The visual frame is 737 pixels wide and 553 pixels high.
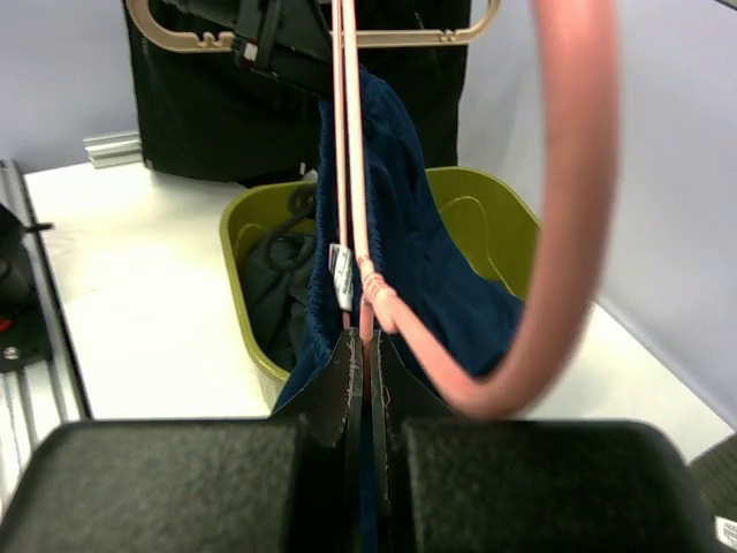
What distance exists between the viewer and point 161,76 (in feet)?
1.847

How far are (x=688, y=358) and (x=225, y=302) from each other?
0.676m

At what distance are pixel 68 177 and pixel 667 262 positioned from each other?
93.0cm

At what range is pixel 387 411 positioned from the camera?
0.267ft

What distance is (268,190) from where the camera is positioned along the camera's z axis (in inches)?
20.93

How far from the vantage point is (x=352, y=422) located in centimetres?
7.7

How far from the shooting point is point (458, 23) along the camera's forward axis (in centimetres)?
61.0

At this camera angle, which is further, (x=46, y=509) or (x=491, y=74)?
(x=491, y=74)

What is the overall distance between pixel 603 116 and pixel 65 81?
86.4 cm

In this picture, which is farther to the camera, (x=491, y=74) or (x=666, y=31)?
(x=491, y=74)

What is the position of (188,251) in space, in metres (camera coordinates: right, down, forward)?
(-0.273, -0.044, 0.663)

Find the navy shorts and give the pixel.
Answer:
(403, 230)

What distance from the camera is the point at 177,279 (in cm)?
62.8

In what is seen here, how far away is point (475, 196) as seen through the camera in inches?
25.22

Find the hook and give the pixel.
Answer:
(564, 207)

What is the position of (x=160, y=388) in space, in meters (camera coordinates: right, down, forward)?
(-0.248, 0.125, 0.524)

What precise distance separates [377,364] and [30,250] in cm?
70.2

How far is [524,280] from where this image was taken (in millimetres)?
604

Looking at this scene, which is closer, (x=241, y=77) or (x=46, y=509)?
(x=46, y=509)
